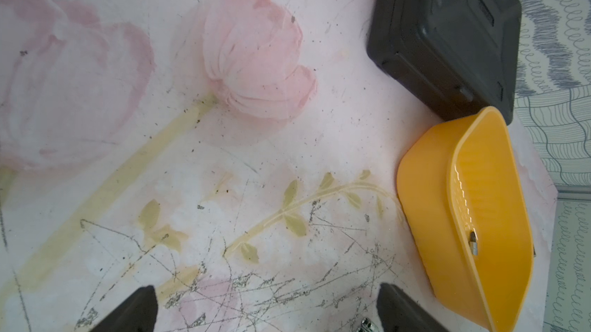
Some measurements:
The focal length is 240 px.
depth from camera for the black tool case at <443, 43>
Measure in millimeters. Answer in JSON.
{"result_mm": 229}
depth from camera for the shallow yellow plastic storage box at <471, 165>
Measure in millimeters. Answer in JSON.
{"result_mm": 335}
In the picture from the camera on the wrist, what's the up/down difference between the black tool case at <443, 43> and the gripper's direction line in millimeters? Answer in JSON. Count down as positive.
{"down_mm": -84}
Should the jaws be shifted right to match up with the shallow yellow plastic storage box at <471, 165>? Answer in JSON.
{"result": true}
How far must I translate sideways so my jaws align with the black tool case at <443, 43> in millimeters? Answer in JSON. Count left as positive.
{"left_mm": -171}
